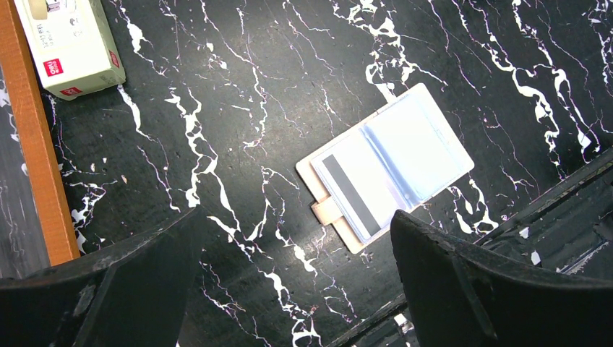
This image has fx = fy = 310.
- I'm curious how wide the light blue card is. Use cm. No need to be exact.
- It's about 10 cm across.
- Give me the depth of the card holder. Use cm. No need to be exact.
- 30 cm from the camera.
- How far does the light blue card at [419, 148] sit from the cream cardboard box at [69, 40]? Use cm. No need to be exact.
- approx 32 cm
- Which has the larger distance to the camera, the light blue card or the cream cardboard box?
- The light blue card is the farther one.
